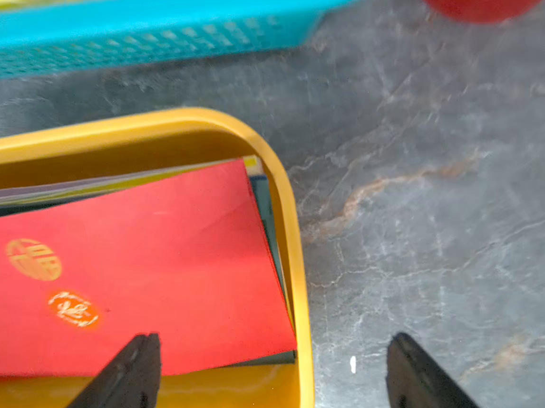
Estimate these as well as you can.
* **the small round seal approach-axis distance ahead of gripper:** 2.1 inches
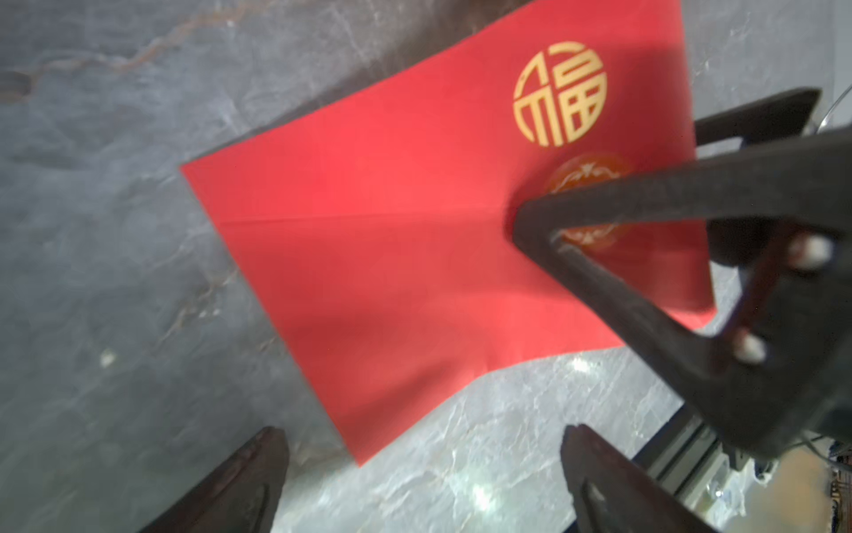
* **the red envelope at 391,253 approach-axis distance ahead of gripper:** 1.5 inches
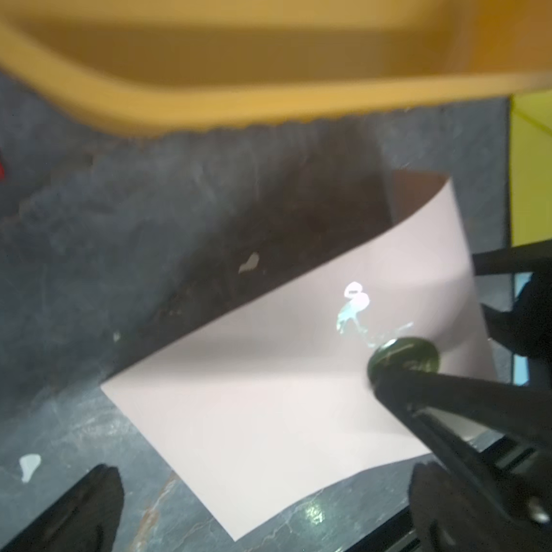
* **the pink envelope at 254,412 approach-axis distance ahead of gripper:** 1.6 inches
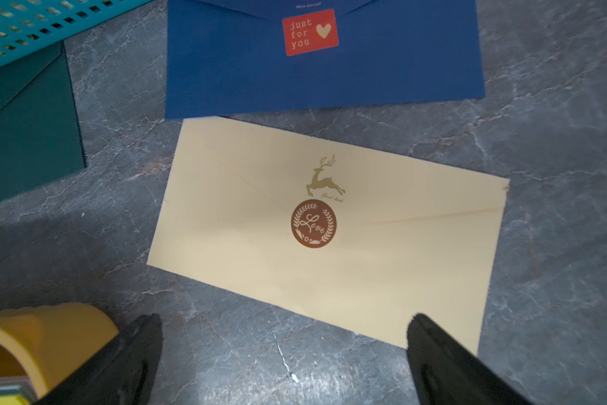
* **the navy envelope at 321,75 approach-axis distance ahead of gripper:** 5.1 inches
